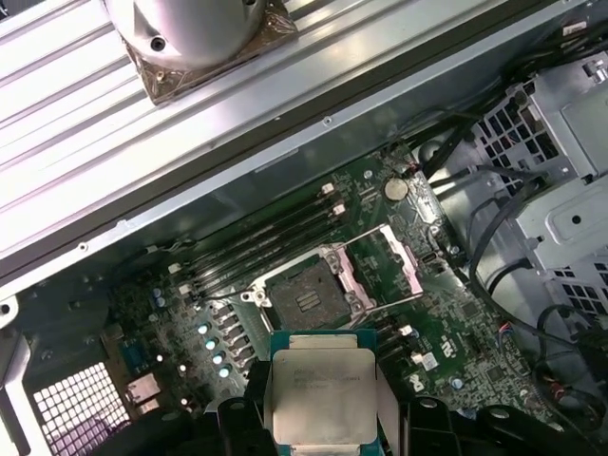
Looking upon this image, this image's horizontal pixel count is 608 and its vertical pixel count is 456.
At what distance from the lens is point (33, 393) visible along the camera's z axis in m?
0.221

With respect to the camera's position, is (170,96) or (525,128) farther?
(170,96)

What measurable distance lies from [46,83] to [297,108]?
13.06 inches

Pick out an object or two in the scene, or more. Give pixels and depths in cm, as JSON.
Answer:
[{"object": "cpu cover", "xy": [385, 271], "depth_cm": 33.0}]

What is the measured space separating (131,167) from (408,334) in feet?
0.987

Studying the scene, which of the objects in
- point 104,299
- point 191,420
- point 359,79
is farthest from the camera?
point 104,299

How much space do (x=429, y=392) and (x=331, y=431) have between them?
204mm

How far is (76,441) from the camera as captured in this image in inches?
9.13

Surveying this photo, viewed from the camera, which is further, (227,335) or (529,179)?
(227,335)

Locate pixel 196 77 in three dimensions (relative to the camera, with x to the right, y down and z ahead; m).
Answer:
(-0.102, -0.150, 0.362)

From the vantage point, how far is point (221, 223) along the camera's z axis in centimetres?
33.6

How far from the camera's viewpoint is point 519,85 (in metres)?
0.270

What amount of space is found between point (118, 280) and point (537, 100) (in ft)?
1.143

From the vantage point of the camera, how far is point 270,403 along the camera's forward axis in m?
0.145

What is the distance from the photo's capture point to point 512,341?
32.3 cm

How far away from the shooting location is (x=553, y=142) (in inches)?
10.21

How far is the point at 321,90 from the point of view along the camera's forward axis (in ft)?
1.201

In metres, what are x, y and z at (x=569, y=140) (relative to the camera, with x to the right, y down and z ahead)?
(0.183, -0.063, 0.255)
